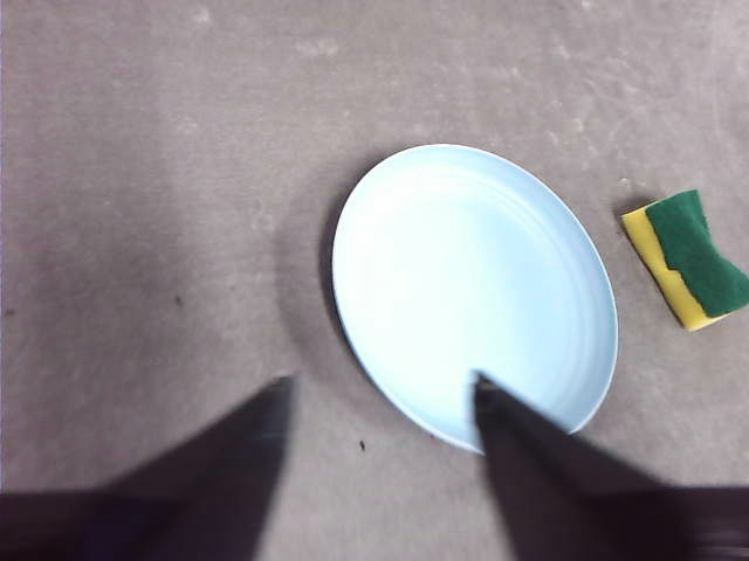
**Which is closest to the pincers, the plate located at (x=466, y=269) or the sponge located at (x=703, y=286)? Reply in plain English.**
The plate is the closer one.

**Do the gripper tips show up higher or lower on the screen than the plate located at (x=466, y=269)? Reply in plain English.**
In the image, the gripper tips appear lower than the plate located at (x=466, y=269).

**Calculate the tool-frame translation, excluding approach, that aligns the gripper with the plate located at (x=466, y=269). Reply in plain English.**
To line the gripper up with the plate located at (x=466, y=269) in its own frame, it should move 5.6 cm to the right and 4.6 cm down.

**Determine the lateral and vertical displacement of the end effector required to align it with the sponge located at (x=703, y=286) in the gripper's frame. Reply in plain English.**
Go 24.0 cm to the right and 7.2 cm down.

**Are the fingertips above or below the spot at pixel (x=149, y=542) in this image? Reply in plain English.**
In the image, the fingertips are above the spot at pixel (x=149, y=542).

